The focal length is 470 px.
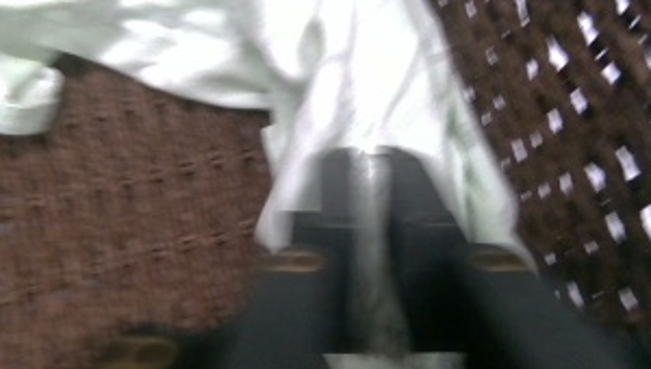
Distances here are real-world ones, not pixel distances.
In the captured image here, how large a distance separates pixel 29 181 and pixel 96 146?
0.082ft

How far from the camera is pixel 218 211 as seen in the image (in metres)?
0.161

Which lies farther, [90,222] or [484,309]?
[90,222]

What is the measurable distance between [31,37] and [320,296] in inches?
5.79

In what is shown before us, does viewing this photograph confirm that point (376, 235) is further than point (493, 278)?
Yes

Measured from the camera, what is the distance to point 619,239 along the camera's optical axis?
0.093m

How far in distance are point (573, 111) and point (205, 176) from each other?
4.54 inches

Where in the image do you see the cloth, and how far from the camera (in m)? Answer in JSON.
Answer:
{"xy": [213, 20], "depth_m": 0.154}

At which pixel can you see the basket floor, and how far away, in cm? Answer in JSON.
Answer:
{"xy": [53, 259], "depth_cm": 15.5}

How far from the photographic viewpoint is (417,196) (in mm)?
84

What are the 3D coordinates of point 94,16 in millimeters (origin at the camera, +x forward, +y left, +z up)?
(151, 76, 55)

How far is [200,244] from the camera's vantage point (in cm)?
15.8

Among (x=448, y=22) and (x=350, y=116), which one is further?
(x=448, y=22)

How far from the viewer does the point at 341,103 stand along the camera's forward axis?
101 millimetres

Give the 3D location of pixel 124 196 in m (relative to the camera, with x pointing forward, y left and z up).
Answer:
(0.161, 0.069, -0.004)

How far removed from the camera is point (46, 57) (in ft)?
0.529

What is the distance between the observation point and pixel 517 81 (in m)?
0.111

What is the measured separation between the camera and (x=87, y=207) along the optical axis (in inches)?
6.27

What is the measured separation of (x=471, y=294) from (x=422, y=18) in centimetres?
7.9
